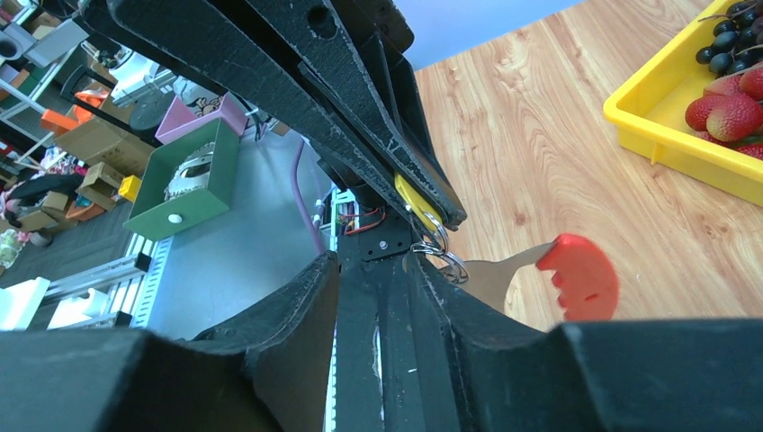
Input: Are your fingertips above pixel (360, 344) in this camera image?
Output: yes
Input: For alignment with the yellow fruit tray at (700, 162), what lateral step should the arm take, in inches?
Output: right by 12.0
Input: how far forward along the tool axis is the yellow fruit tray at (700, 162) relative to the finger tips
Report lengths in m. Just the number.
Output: 0.183
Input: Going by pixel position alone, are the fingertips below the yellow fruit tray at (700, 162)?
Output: yes
